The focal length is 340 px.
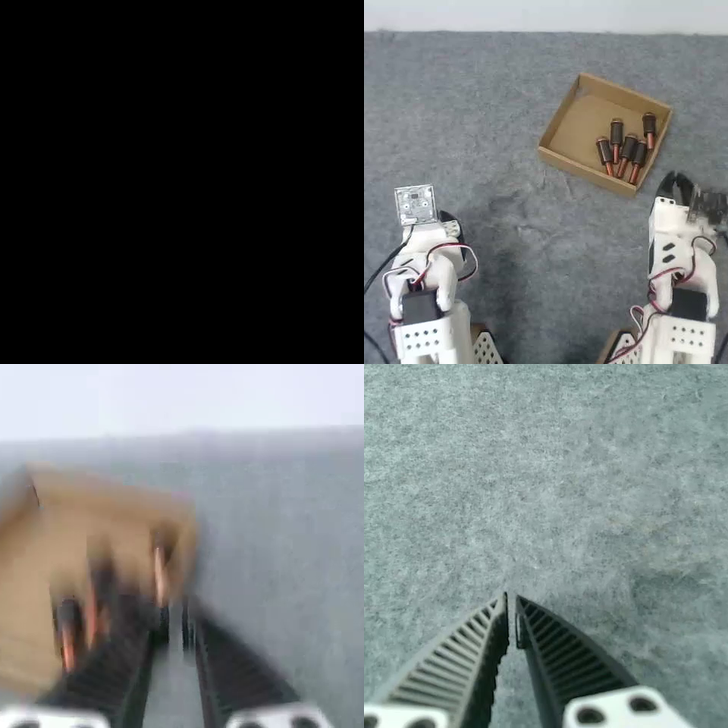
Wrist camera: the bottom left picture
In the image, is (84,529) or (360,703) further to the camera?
(84,529)

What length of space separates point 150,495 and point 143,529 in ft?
0.227

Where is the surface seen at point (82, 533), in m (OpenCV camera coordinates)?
(-0.095, -0.012, 0.333)

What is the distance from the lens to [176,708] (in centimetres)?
22.1

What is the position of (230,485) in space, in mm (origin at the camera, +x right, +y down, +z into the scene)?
(57, -72, 401)

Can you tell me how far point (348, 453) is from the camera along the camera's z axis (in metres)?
0.450

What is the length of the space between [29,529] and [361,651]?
11.98 inches

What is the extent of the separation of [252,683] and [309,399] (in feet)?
1.489

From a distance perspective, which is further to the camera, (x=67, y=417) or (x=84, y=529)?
(x=67, y=417)

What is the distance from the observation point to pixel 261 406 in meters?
0.446

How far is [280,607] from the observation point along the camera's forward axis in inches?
10.65

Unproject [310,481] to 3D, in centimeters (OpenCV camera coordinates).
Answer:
(15.5, -7.8, 40.1)

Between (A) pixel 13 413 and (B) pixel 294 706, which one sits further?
(A) pixel 13 413

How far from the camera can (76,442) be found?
45.4 centimetres

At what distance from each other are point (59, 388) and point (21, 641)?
11.74 inches

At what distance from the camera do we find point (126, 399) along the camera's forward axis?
42.4cm

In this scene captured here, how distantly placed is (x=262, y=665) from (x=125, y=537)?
251 millimetres

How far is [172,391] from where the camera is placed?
1.386ft

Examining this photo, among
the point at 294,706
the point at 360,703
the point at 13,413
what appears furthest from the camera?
the point at 13,413

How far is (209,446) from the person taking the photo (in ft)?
1.548

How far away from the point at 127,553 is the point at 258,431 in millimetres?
274

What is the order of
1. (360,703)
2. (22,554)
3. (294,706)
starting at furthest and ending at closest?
(22,554), (360,703), (294,706)

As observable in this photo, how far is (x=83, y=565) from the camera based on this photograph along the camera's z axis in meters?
0.307
